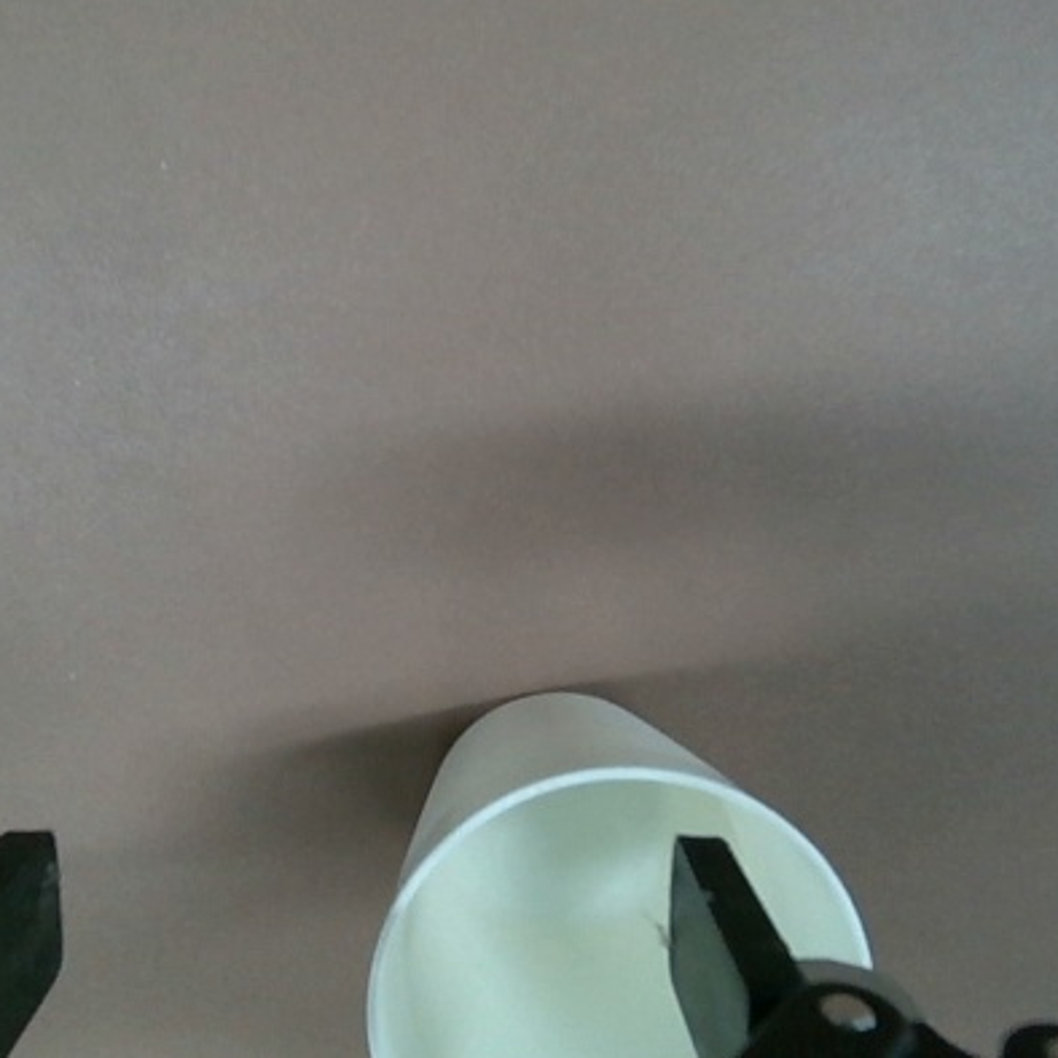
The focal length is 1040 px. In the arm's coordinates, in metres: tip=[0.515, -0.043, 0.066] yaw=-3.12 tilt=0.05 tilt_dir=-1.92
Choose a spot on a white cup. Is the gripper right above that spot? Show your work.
White cup: pixel (524, 1027)
Where the gripper would land: (379, 760)
Error right in the picture: about 0.029 m
Error up in the picture: about -0.044 m
Picture right, in the arm's axes = (cos(yaw), sin(yaw)) = (cos(-3.12), sin(-3.12)) = (-1.000, -0.022)
Picture up, in the arm's axes = (-sin(yaw), cos(yaw)) = (0.022, -1.000)
Move = error right * picture right + error up * picture up = 0.029 * (-1.000, -0.022) + (-0.044) * (0.022, -1.000) = (-0.030, 0.043) m
Goal = tip + move = (0.515, -0.043) + (-0.030, 0.043) = (0.485, 0.000) m
Length of the move = sqrt((-0.030)^2 + 0.043^2) = 0.052 m
Lined up (within 0.02 m)? 0.052 >= 0.02, so no
